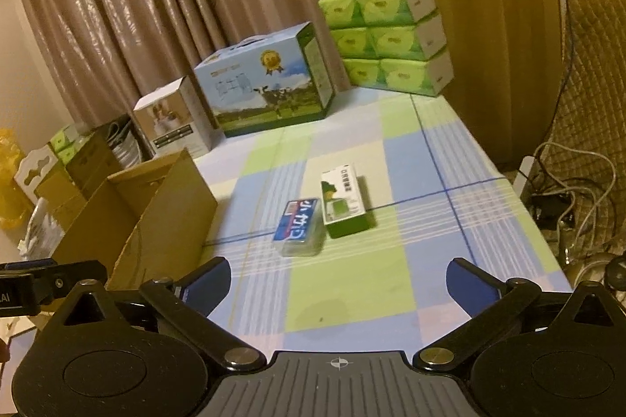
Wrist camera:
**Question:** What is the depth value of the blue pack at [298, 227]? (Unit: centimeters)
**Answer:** 43.7 centimeters

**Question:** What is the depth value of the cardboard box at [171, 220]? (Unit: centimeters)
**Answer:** 43.4 centimeters

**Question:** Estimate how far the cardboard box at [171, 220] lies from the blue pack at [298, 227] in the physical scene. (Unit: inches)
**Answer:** 7.4 inches

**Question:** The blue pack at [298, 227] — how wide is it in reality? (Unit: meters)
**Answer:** 0.066 meters

